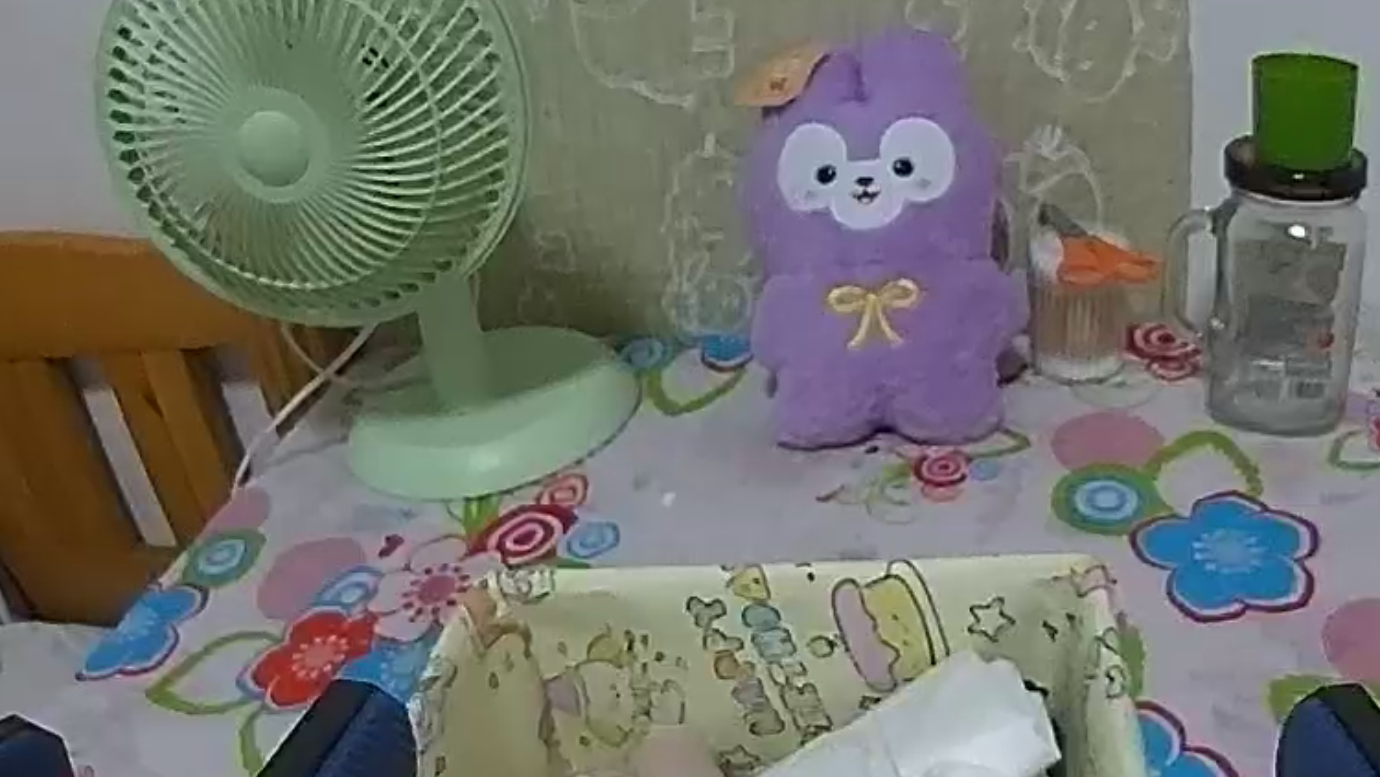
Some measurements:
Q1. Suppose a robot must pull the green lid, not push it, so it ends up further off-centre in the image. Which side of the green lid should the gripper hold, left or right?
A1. right

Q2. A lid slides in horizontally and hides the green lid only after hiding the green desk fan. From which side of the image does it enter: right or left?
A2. left

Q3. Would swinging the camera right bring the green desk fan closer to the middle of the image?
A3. no

